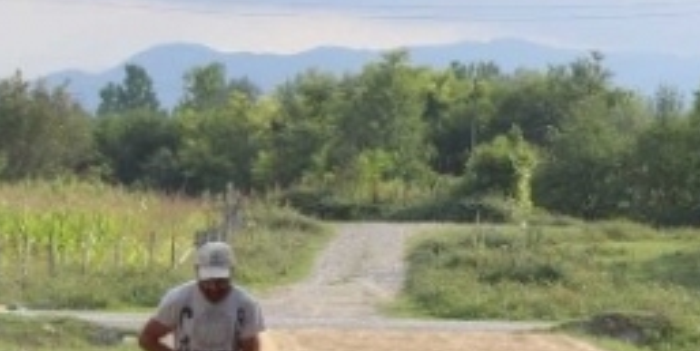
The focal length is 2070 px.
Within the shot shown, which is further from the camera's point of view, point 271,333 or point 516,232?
point 516,232

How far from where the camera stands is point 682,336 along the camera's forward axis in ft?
102

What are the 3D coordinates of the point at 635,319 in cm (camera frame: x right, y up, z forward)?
(438, -222, 3156)

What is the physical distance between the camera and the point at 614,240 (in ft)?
212

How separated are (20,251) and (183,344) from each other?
1312 inches

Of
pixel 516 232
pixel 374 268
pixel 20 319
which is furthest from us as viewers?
pixel 516 232

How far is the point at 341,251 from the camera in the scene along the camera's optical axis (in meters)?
56.1

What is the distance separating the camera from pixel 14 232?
45.3 m

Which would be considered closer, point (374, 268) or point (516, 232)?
point (374, 268)

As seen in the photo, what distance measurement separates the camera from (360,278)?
45.6 metres

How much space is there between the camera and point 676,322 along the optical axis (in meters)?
31.6

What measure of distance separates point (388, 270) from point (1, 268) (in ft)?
34.0

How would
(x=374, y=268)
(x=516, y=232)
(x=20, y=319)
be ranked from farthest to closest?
(x=516, y=232) → (x=374, y=268) → (x=20, y=319)

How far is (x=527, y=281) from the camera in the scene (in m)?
42.4

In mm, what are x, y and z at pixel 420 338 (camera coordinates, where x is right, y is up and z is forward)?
(1026, -2375, 30095)

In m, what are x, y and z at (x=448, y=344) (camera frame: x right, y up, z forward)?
(1.38, -2.38, 29.18)

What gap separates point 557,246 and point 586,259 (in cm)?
477

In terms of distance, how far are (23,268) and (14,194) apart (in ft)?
40.8

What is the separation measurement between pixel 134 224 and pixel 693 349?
23028mm

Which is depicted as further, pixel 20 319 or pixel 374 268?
pixel 374 268

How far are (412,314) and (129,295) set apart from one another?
498 cm

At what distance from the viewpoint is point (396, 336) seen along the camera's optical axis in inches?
1200

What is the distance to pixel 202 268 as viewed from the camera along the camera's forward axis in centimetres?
1160
